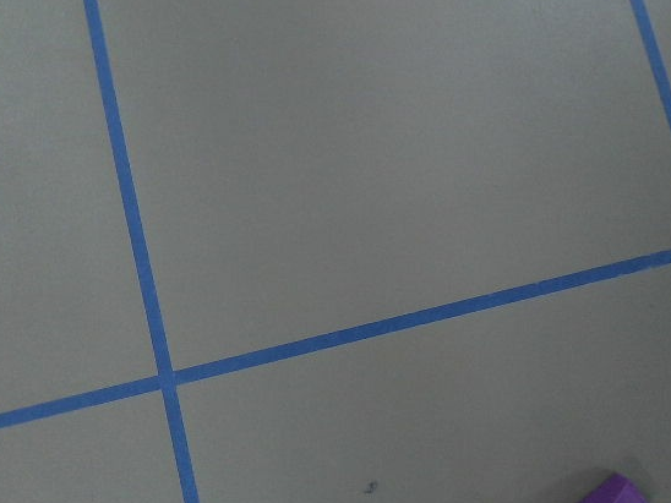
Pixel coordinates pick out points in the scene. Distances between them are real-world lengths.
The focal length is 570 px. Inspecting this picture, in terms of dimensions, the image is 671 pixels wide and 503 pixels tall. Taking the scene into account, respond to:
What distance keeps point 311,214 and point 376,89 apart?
104mm

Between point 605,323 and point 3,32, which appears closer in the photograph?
point 605,323

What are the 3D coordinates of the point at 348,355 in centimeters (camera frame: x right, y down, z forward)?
(0.9, 7.3, 39.5)

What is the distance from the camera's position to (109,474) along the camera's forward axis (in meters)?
0.388

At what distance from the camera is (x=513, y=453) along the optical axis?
1.262 ft

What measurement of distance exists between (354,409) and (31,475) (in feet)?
0.732

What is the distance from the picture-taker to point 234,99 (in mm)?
420

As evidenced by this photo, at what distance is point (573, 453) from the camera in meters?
0.384

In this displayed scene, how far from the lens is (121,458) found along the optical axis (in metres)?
0.389

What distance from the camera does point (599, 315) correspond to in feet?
1.299

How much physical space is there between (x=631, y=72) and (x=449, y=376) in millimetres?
262

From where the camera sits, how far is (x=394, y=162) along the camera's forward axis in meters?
0.413

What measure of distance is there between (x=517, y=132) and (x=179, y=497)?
13.74 inches

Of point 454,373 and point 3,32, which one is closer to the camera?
point 454,373

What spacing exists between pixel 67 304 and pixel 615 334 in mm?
384

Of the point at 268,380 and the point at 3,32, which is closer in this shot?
the point at 268,380

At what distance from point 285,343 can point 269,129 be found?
0.155m

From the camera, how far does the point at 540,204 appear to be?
407 millimetres

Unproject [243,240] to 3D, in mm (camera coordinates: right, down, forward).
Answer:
(-65, -8, 407)

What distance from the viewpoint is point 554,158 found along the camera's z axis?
0.411 metres

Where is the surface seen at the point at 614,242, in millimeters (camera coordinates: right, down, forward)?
(200, -6, 402)
